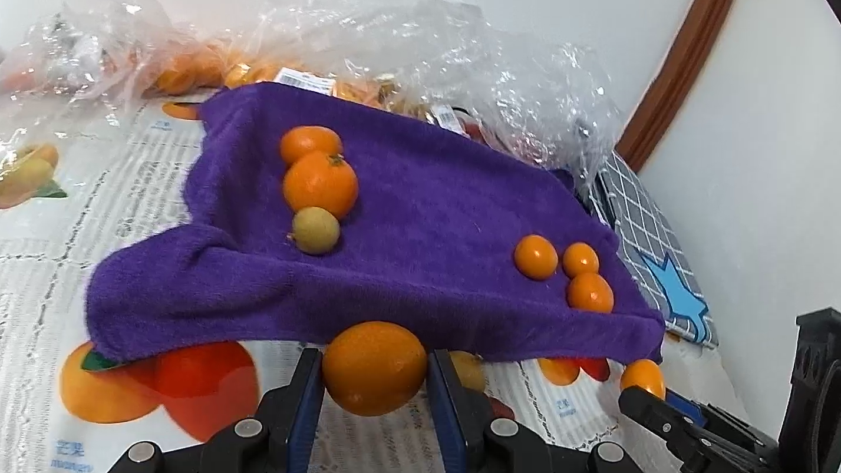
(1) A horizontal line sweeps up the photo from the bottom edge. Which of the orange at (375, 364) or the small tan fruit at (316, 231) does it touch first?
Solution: the orange
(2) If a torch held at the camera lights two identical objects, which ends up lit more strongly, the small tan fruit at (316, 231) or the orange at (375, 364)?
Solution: the orange
